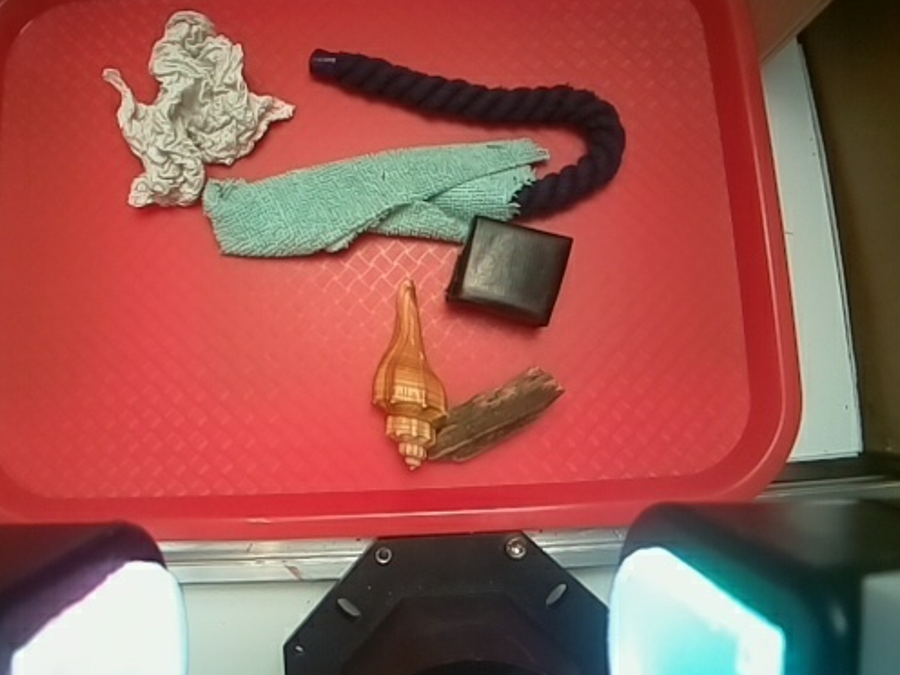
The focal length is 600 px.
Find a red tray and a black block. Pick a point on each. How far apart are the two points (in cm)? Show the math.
Red tray: at (58, 412), depth ≈ 29.0 cm
Black block: at (510, 271), depth ≈ 26.7 cm
Difference across the image ≈ 22.6 cm
Depth difference = 29.0 - 26.7 = 2.3 cm
Straight-line distance = sqrt(difference across the image^2 + depth difference^2) = sqrt(22.6^2 + 2.3^2) = 22.7 cm
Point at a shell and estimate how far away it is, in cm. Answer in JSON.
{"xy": [410, 378], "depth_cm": 26.6}
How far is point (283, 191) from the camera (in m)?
0.284
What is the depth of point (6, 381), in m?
0.293
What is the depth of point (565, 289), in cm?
28.9
